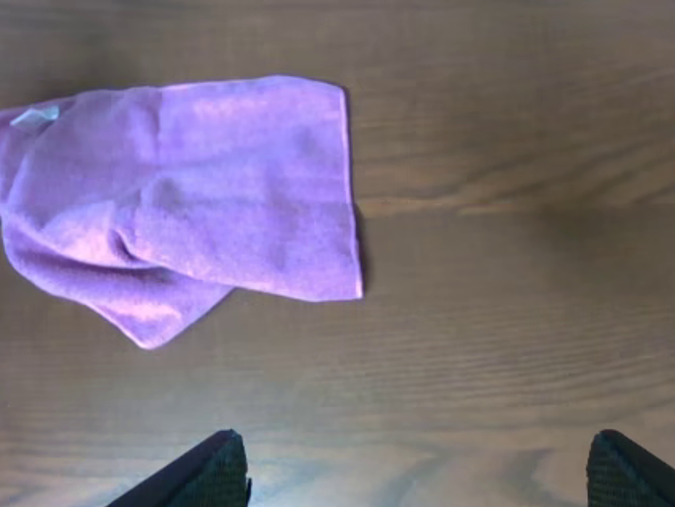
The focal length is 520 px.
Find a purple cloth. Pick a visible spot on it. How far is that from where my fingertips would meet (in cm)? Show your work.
Where the fingertips would meet: pixel (410, 473), depth: about 9.5 cm
Purple cloth: pixel (173, 201), depth: about 35.4 cm
Forward = object depth - fingertip depth = 35.4 - 9.5 = 25.9 cm
Right of the fingertips: about -16.3 cm
Down from the fingertips: about -9.2 cm
Straight-line distance = sqrt(forward^2 + right^2 + down^2) = sqrt(25.9^2 + (-16.3)^2 + (-9.2)^2) = 32.0 cm
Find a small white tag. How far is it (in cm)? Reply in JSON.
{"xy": [43, 116], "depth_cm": 39.6}
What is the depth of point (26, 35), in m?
0.42
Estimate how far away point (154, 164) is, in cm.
39.5
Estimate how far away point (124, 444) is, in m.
0.36
